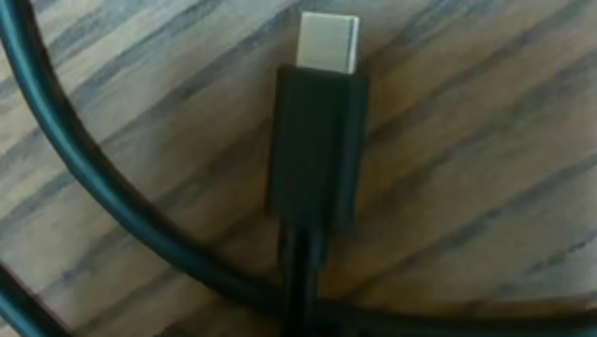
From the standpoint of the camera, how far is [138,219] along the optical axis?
95 millimetres

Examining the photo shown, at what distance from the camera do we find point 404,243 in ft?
0.310

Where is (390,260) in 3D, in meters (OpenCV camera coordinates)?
(0.014, 0.014, 0.095)

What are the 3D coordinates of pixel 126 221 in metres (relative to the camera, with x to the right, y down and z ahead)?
(-0.026, 0.008, 0.095)

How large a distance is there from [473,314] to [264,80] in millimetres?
47

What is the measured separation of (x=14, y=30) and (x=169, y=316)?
50mm

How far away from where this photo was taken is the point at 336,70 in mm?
83

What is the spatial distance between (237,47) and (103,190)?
3.0 centimetres

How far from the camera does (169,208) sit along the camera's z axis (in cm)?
9.6

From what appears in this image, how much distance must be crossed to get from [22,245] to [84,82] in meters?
0.028

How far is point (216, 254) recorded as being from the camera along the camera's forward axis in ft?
0.317

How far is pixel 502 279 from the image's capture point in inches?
3.73

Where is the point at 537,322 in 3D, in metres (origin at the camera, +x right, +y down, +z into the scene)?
(0.035, 0.023, 0.095)

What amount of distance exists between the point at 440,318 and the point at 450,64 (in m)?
0.038

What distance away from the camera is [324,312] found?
9.5 centimetres

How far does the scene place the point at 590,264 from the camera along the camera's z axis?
3.68 inches

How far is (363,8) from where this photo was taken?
0.291ft
